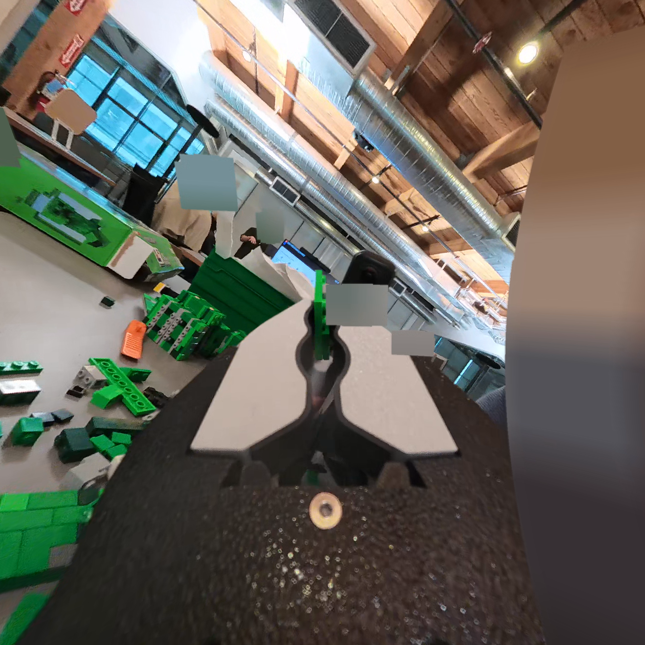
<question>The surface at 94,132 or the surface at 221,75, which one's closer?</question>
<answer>Pretty sure it's the surface at 221,75.</answer>
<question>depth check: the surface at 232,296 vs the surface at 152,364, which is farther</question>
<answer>The surface at 232,296 is deeper.</answer>
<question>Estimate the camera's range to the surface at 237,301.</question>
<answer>511 millimeters or so.</answer>
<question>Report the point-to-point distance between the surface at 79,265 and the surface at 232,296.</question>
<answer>They're about 216 millimeters apart.</answer>
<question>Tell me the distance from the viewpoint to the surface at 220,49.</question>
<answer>4162 millimeters or so.</answer>
